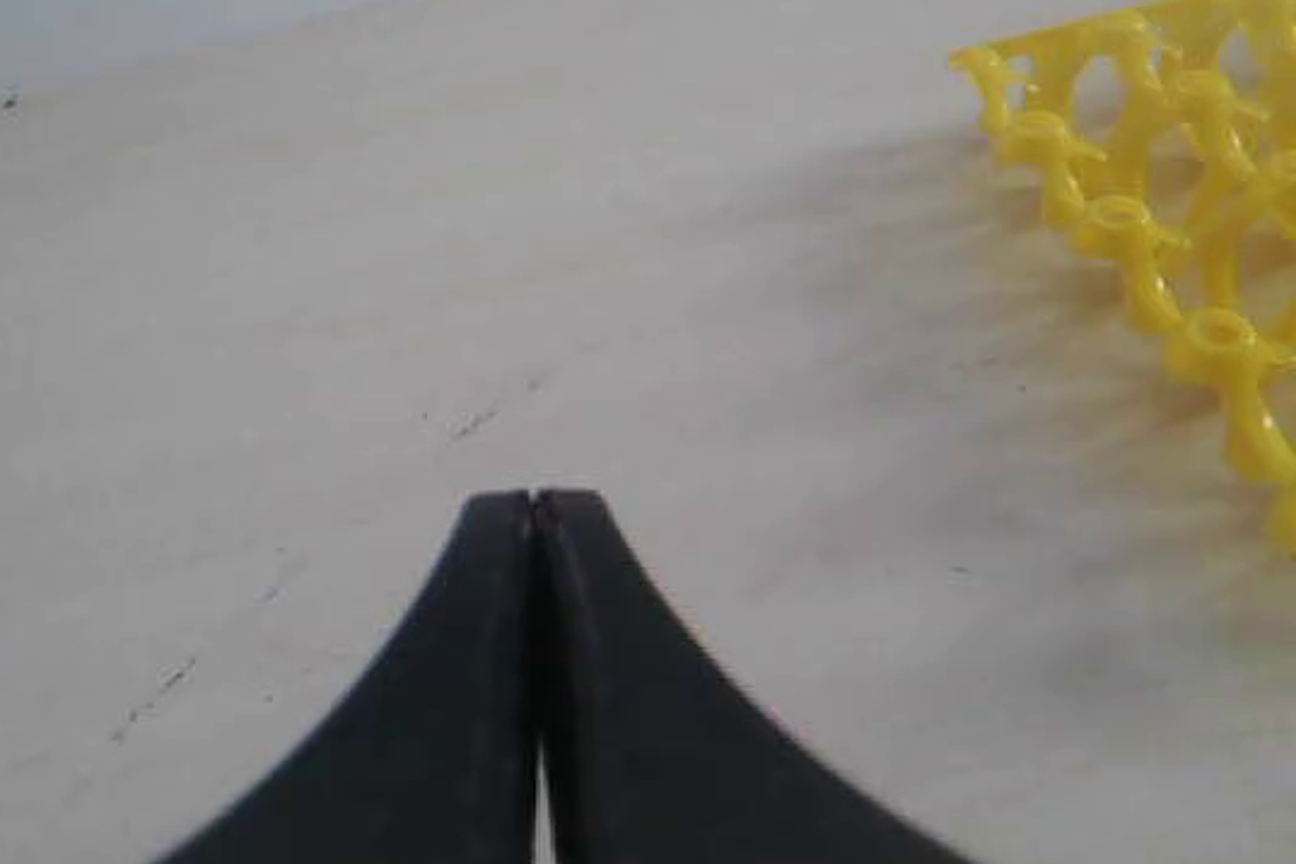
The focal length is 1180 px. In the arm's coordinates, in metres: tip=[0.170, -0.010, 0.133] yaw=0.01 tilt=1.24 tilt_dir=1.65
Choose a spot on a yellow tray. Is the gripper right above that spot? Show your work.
Yellow tray: pixel (1176, 244)
Spot straight below the gripper: below the picture
Offset right in the picture: about 0.158 m
Offset up in the picture: about 0.186 m
Picture right, in the arm's axes = (cos(yaw), sin(yaw)) = (cos(0.01), sin(0.01)) = (1.000, 0.010)
Picture up, in the arm's axes = (-sin(yaw), cos(yaw)) = (-0.010, 1.000)
Move = offset right * picture right + offset up * picture up = 0.158 * (1.000, 0.010) + 0.186 * (-0.010, 1.000) = (0.156, 0.188) m
Target = tip + move = (0.170, -0.010) + (0.156, 0.188) = (0.326, 0.178) m
Length of the move = sqrt(0.156^2 + 0.188^2) = 0.244 m
Lined up (within 0.02 m)? 0.244 >= 0.02, so no
